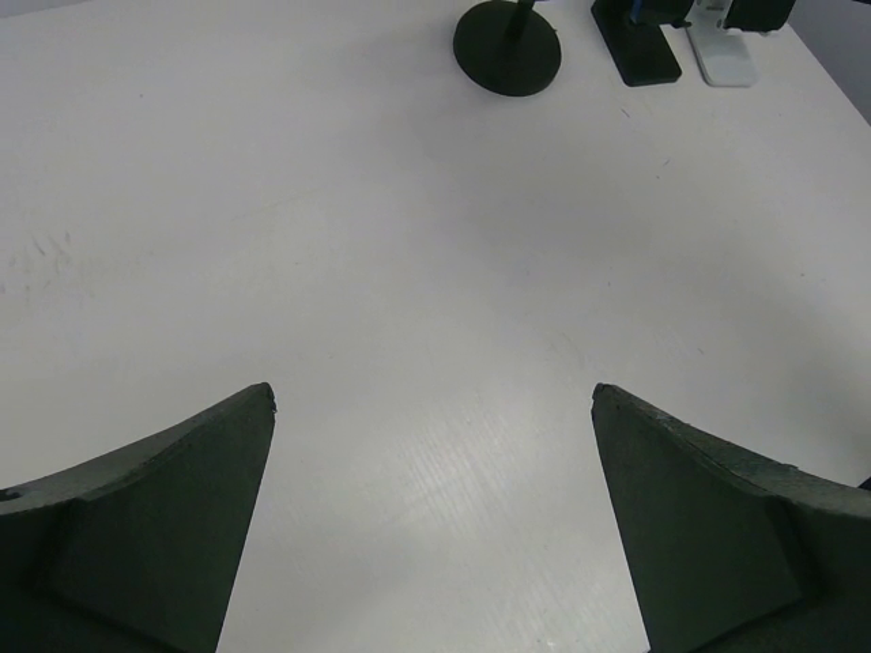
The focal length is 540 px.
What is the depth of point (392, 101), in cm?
49.7
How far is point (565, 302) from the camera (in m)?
0.467
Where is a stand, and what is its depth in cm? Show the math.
Pixel: (506, 46)
Edges: (453, 48), (560, 48)
Size in the image = 560 - 453 = 107 px
True size: about 11.3 cm
Depth = focal length * true size / size in the image = 540 * 11.3 / 107 = 57.0 cm
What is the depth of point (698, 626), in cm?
8.9
